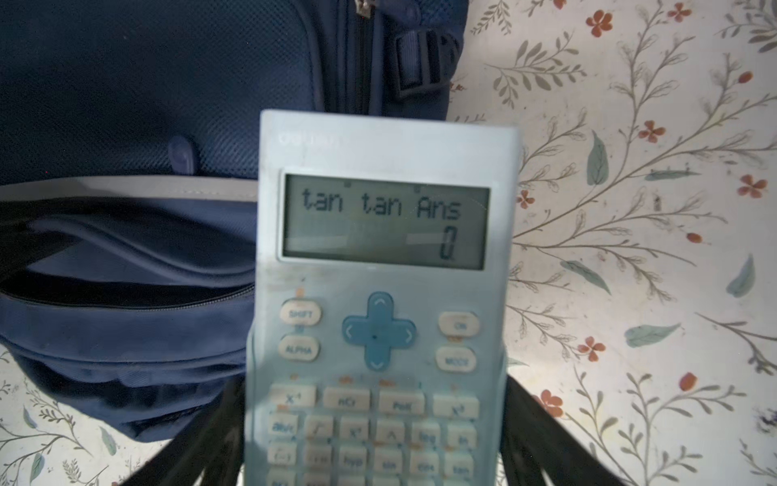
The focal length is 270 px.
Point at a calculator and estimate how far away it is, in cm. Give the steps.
Location: (376, 378)
Edges: (255, 297), (503, 313)
Apparent size = √((503 − 255)² + (313 − 297)²) = 249 px
Physical size ≈ 7.2 cm
Distance from the camera = focal length × physical size / apparent size = 270 × 7.2 / 249 = 7.8 cm
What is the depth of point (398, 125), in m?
0.077
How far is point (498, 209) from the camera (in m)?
0.078
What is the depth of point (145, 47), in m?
0.130
